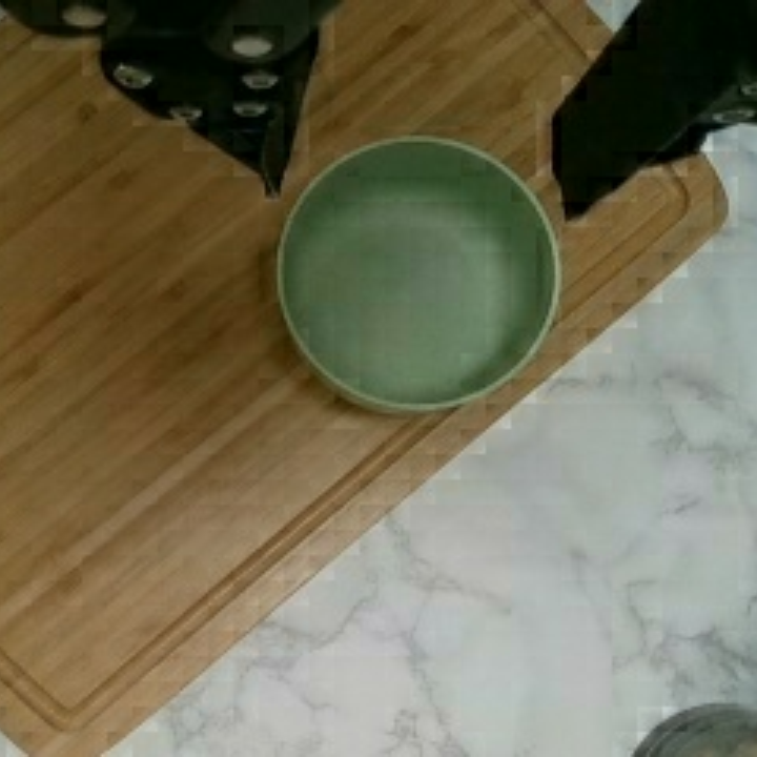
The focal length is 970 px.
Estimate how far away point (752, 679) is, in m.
0.430
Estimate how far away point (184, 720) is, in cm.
43.4
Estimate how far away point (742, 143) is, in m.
0.466
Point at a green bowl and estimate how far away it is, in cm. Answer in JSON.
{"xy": [417, 272], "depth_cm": 44.0}
